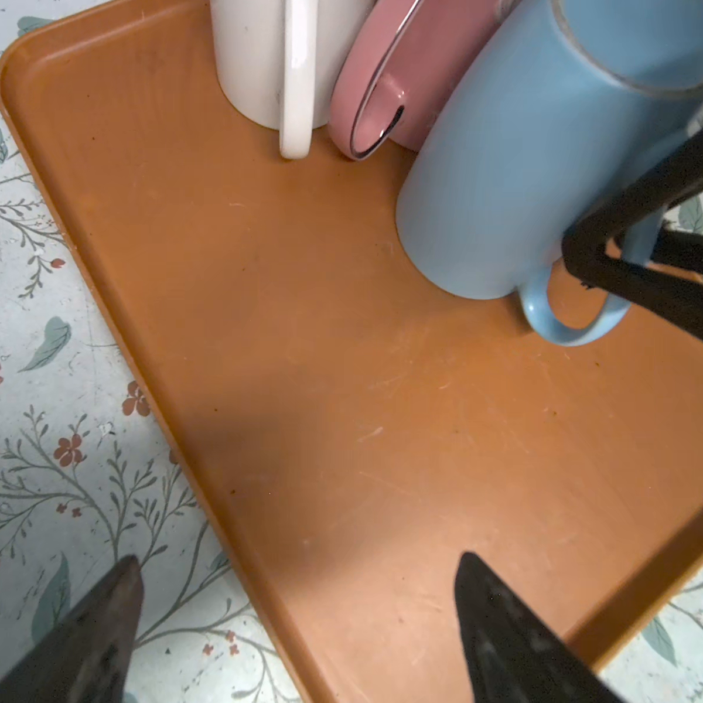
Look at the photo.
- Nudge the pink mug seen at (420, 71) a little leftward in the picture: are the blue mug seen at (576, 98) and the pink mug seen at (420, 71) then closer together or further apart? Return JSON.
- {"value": "further apart"}
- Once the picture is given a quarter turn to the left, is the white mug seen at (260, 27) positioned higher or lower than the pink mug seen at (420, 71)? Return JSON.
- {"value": "lower"}
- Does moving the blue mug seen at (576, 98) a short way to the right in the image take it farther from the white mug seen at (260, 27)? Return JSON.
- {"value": "yes"}
